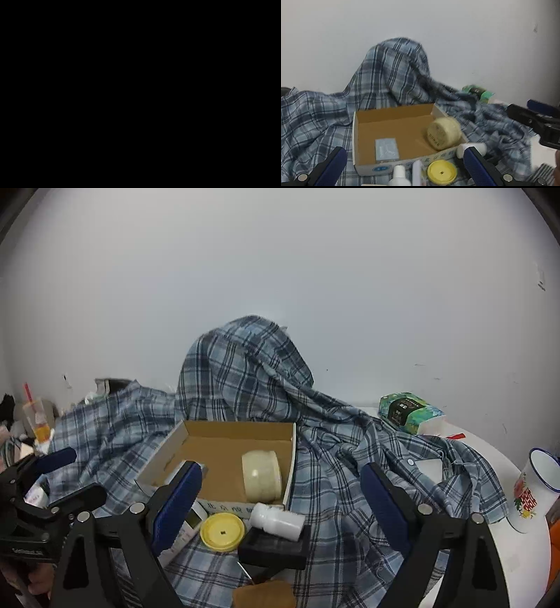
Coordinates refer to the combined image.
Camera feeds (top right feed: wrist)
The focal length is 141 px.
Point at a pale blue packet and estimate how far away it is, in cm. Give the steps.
Position in the image: (386, 148)
Edges: (375, 150), (398, 149)
Size in the image = √((398 − 375)² + (150 − 149)²) = 23 px
True size ≈ 4.8 cm
Distance from the camera = focal length × true size / size in the image = 141 × 4.8 / 23 = 29.4 cm
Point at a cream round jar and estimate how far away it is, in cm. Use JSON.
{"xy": [442, 133], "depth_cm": 28.4}
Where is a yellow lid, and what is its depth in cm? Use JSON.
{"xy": [442, 172], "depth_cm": 25.0}
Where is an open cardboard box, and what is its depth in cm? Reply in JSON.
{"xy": [359, 131], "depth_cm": 35.4}
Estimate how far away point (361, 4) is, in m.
0.36
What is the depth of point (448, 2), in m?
0.42
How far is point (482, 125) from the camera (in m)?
0.39
